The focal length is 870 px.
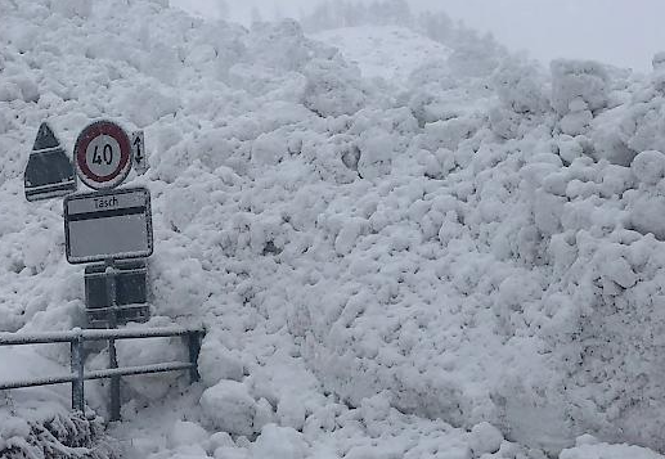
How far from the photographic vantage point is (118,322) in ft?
23.7

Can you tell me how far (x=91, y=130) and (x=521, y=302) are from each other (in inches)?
137

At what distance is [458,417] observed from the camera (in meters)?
6.19

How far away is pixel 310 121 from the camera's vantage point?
9.24m

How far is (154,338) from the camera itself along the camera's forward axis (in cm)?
713

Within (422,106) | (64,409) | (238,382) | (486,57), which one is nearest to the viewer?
(64,409)

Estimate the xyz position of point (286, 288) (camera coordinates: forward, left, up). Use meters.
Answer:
(7.61, 0.41, -0.52)

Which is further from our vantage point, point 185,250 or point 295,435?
point 185,250

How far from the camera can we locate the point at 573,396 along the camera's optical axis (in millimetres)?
5776

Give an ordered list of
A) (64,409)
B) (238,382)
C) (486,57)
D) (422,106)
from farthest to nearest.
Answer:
(486,57), (422,106), (238,382), (64,409)

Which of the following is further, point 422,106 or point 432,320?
point 422,106

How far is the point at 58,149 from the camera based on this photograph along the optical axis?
6.99 metres

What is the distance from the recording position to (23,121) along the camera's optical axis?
1075 centimetres

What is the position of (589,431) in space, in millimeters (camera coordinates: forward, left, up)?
(5687, -1656, -1301)

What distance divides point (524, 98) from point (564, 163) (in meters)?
0.99

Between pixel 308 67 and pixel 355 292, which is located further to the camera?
pixel 308 67

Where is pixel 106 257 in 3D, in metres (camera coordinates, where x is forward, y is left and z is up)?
(6.63, 1.74, -0.22)

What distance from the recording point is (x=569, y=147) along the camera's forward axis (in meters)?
6.82

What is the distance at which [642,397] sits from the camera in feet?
18.3

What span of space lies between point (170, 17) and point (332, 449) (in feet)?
34.1

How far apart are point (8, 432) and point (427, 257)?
3.57m

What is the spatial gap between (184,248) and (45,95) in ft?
14.7

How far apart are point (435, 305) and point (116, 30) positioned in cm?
875
